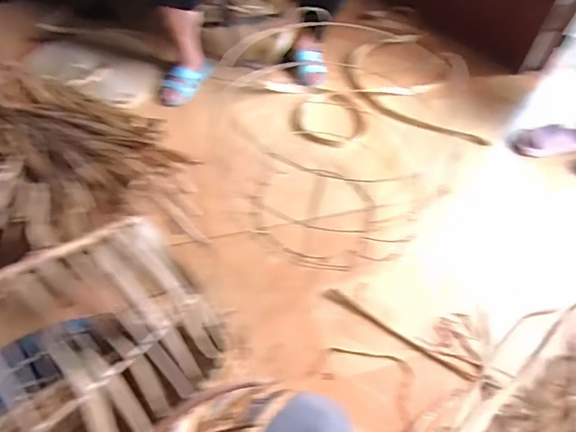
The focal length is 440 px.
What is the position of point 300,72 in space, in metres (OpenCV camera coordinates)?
(0.041, -0.466, 1.440)

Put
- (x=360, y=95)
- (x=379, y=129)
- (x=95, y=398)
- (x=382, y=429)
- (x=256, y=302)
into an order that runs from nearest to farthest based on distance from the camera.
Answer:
(x=95, y=398), (x=382, y=429), (x=256, y=302), (x=379, y=129), (x=360, y=95)

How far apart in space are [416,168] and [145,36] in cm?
100.4

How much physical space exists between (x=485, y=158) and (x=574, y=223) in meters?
0.319

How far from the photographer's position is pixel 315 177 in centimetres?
122.2

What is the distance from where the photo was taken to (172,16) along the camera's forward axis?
1.319 m

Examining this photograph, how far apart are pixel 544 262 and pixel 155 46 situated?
1.364m

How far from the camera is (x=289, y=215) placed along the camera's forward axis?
122.7 cm

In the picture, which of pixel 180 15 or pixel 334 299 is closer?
pixel 334 299

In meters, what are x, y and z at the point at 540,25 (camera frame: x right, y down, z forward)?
(0.861, -0.647, 1.511)

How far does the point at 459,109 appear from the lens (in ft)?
5.176

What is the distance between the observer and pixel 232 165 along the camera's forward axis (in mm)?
1228

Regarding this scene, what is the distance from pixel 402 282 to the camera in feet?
3.350

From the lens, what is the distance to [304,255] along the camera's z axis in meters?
1.062

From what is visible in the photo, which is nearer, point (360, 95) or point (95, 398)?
point (95, 398)

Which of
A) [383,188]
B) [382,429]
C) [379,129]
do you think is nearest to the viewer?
[382,429]

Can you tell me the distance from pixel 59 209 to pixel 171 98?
0.625 m

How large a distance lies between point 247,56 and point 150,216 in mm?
667

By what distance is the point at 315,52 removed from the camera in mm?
1469

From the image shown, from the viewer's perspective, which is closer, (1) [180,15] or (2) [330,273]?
(2) [330,273]

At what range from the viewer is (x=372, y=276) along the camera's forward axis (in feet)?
3.370

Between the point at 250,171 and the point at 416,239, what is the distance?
18.84 inches

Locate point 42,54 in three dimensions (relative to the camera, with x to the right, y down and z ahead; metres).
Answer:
(-0.834, -0.550, 1.507)
